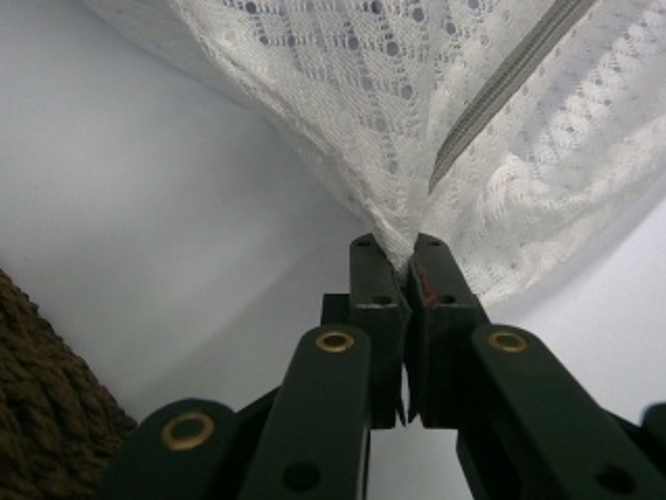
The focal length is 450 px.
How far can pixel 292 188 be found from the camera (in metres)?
0.131

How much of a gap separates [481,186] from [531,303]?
3.8 centimetres

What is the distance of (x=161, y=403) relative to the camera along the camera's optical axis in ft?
0.369

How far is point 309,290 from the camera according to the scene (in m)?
0.123

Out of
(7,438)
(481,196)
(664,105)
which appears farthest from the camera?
(664,105)

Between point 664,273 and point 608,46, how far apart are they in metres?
0.074

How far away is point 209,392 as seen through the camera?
11.4cm

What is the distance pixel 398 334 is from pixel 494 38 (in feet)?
0.310

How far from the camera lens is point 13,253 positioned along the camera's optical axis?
0.119 meters

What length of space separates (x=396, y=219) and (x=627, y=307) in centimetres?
8.8

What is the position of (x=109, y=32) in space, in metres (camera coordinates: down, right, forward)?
(-0.066, -0.068, 0.139)

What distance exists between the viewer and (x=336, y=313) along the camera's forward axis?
8.3cm

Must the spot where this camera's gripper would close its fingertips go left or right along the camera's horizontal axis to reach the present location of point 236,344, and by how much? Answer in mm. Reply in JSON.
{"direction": "left", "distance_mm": 39}

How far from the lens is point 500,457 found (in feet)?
0.208

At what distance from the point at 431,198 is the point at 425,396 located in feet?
0.160

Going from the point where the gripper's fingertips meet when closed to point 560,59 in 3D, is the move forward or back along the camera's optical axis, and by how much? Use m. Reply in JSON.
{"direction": "forward", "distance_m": 0.024}

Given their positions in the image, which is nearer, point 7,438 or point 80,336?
point 7,438

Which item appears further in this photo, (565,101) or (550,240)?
(565,101)

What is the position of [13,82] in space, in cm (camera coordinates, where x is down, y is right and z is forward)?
(-4.8, -9.1, 13.2)

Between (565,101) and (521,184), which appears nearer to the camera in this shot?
(521,184)

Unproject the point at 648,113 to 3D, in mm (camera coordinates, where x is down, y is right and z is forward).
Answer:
(-42, 97, 134)

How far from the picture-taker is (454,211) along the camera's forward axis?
109 mm

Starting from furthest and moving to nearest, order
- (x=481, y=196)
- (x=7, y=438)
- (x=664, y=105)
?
(x=664, y=105), (x=481, y=196), (x=7, y=438)

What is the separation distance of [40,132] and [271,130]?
2.51 inches

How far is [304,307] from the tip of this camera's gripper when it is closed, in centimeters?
2.4

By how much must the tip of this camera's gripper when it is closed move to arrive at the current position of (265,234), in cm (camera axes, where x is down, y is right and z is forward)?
(-1.2, -3.3, 1.4)

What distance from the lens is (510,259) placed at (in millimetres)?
111
